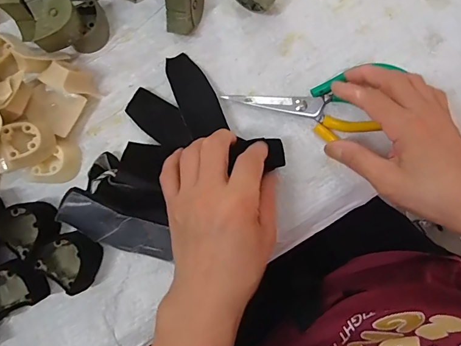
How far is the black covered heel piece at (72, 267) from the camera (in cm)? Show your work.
Edge pixels: (43, 244), (91, 285)
Real span ≈ 5.5 cm
Apparent span = √((91 - 43)² + (285 - 244)²) = 63 px
Focal length ≈ 370 px
Depth = focal length · real span / apparent span = 370 · 5.5 / 63 = 32.3 cm
